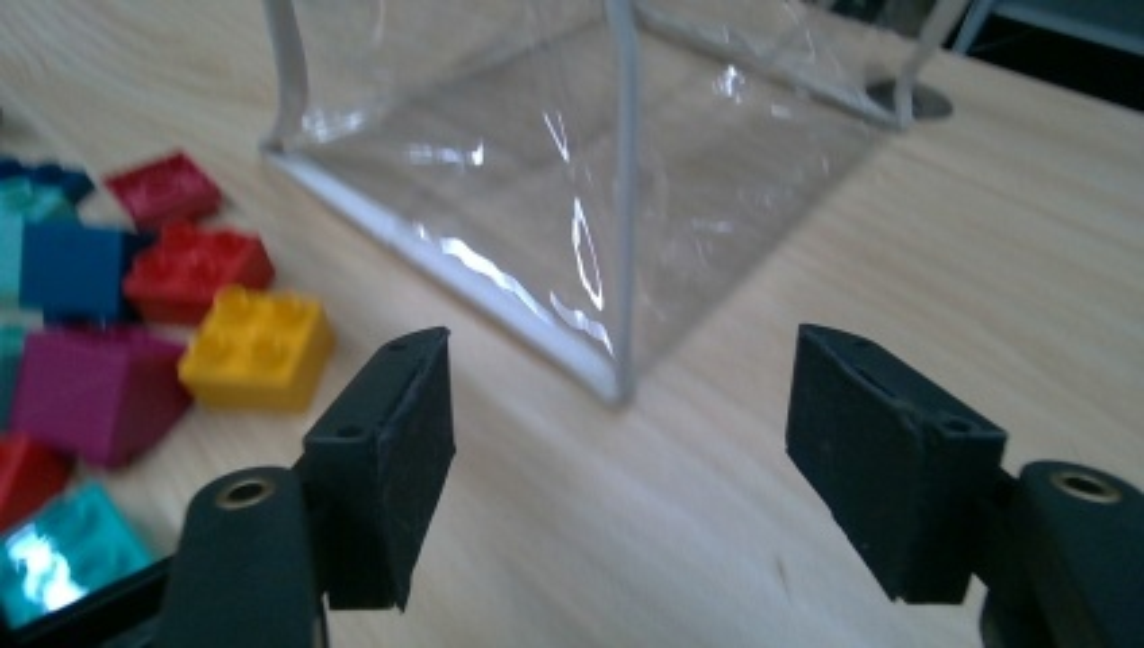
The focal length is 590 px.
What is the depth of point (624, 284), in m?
0.217
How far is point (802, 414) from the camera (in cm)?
9.7
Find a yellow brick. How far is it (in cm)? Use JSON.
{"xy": [260, 341], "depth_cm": 17.2}
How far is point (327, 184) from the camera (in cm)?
24.5
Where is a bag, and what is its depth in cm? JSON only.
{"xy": [567, 163], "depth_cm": 27.3}
